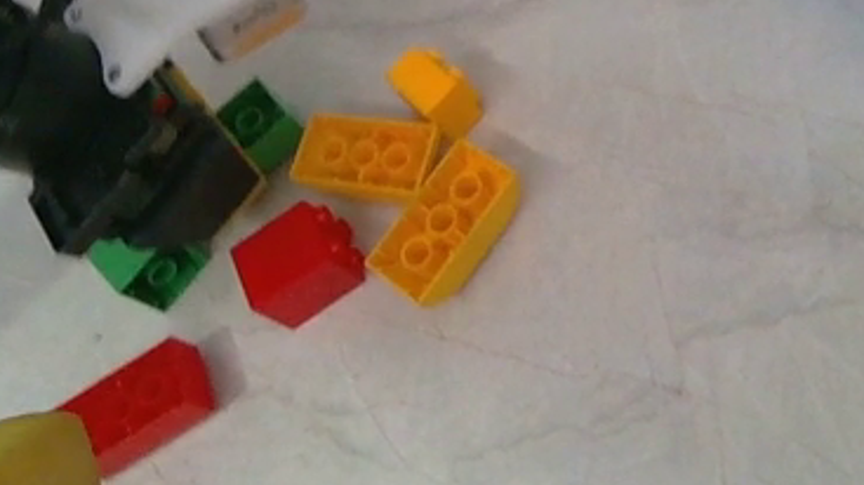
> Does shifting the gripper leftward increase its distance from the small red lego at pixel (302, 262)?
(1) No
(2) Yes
1
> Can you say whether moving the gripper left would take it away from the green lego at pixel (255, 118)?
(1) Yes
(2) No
2
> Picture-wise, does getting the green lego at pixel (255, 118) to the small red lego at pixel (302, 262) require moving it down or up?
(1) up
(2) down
2
